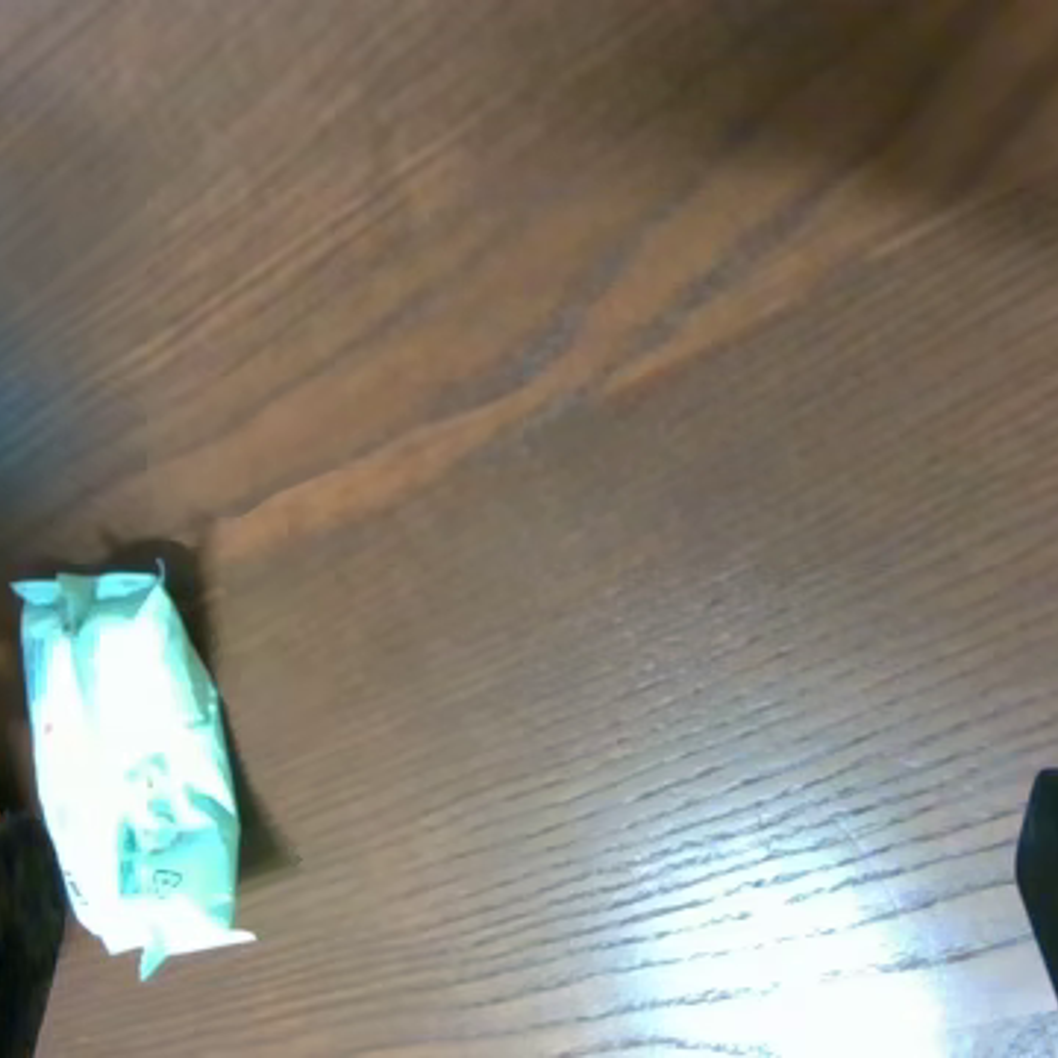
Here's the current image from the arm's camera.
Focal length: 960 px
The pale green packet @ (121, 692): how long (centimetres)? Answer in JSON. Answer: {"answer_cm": 12.4}
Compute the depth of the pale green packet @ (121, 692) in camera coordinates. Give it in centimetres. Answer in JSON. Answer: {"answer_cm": 29.3}
